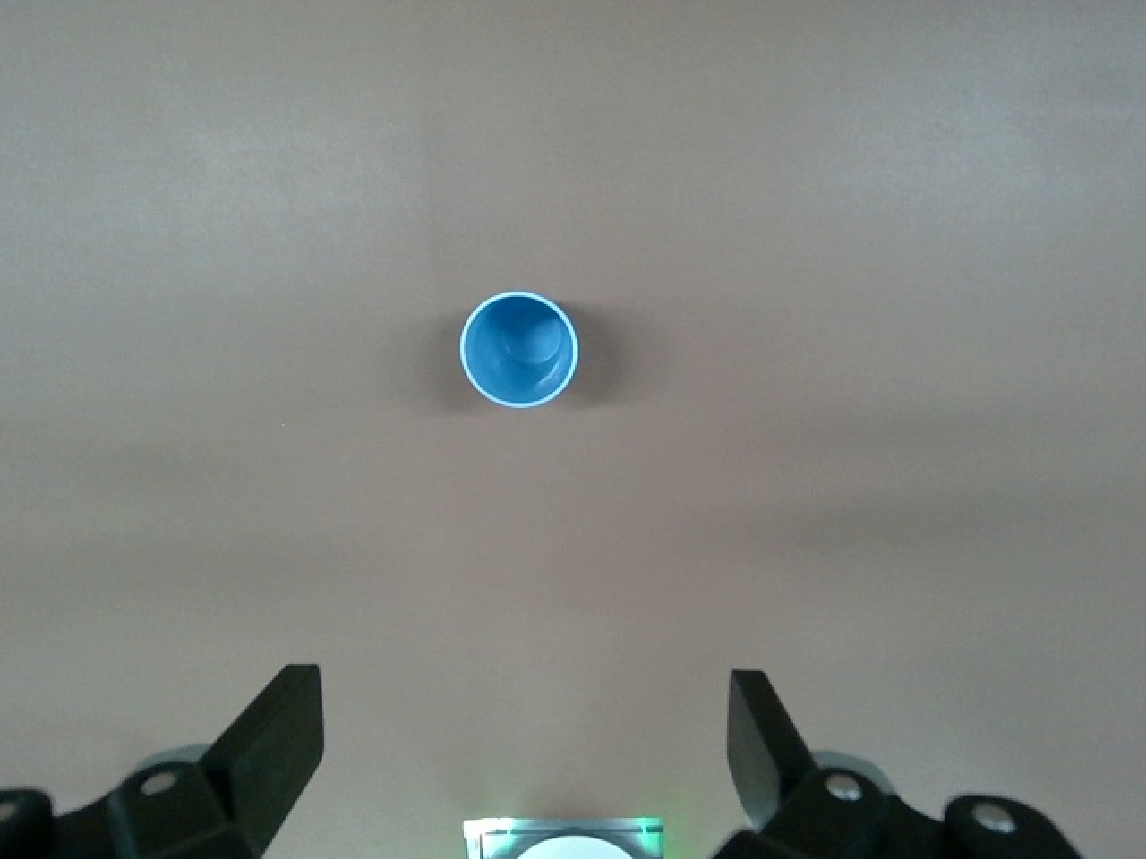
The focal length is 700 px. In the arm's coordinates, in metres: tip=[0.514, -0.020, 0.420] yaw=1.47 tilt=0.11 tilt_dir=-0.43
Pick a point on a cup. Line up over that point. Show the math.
Cup: pixel (520, 339)
Spot straight below the gripper: (576, 395)
Error right in the picture ≈ -0.046 m
Error up in the picture ≈ 0.047 m
Picture right, in the arm's axes = (cos(yaw), sin(yaw)) = (cos(1.47), sin(1.47)) = (0.101, 0.995)
Picture up, in the arm's axes = (-sin(yaw), cos(yaw)) = (-0.995, 0.101)
Move = error right · picture right + error up · picture up = -0.046 · (0.101, 0.995) + 0.047 · (-0.995, 0.101) = (-0.051, -0.041) m
New position = tip + move = (0.514, -0.020) + (-0.051, -0.041) = (0.463, -0.061) m
Distance to move = √((-0.051)² + (-0.041)²) = 0.065 m
Lined up before moving (within 0.02 m)? 0.065 ≥ 0.02, so no
